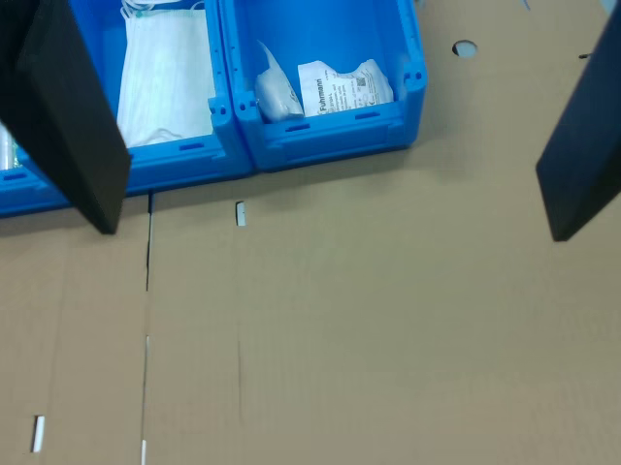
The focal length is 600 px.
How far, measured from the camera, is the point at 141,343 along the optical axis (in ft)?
1.584

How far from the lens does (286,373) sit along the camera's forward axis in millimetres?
456

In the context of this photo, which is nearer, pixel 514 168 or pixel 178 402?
pixel 178 402

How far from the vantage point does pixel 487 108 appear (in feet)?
1.862

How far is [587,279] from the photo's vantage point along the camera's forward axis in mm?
468

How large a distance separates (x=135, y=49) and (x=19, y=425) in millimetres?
368

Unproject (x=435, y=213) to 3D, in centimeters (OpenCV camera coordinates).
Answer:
(10.5, -1.5, 51.5)

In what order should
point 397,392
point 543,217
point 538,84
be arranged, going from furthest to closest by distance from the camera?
point 538,84 → point 543,217 → point 397,392

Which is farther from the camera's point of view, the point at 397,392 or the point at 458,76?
the point at 458,76

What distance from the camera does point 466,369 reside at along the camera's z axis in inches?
17.40

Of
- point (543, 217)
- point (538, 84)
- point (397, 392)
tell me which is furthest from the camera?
point (538, 84)

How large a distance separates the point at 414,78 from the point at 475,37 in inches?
8.05

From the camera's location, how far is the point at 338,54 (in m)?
0.591

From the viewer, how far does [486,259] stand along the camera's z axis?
1.597 feet

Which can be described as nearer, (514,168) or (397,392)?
(397,392)

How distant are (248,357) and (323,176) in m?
0.181

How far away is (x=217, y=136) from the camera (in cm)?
47.4

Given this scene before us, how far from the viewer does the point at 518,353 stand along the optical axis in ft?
1.456

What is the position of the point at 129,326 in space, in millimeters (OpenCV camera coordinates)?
(-150, 78, 492)

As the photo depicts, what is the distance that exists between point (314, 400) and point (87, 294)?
8.56 inches

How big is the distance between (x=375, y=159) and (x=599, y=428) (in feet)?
0.924

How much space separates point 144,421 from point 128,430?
0.040ft

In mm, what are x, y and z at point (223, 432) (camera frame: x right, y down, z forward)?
(-65, 147, 438)
